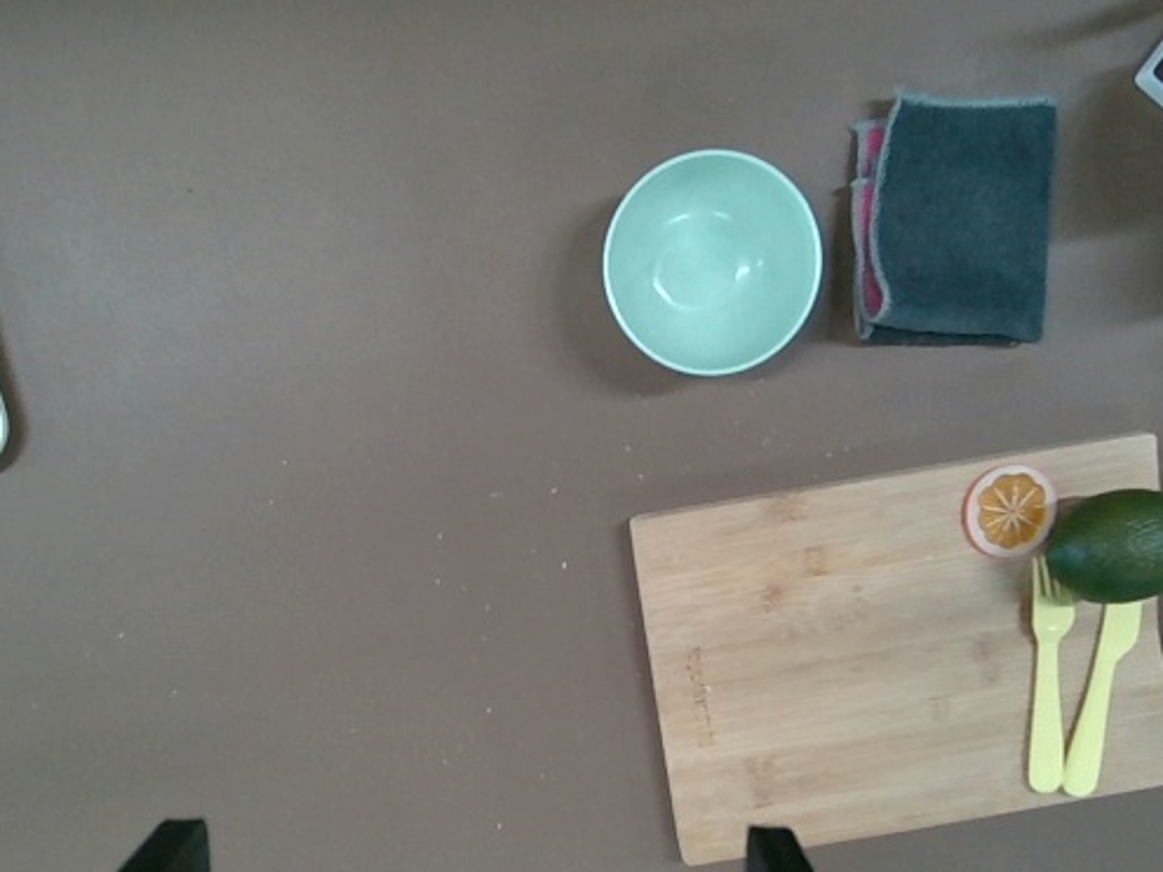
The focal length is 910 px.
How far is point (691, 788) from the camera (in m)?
0.59
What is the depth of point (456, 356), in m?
0.55
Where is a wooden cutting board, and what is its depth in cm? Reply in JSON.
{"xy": [839, 652], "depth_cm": 57.6}
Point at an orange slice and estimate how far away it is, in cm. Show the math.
Pixel: (1013, 501)
Endpoints: (964, 510), (1056, 510)
Size in the image = 1056 − 964 = 92 px
True size ≈ 5.7 cm
Depth = focal length × true size / size in the image = 910 × 5.7 / 92 = 56.4 cm
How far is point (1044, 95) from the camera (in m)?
0.53
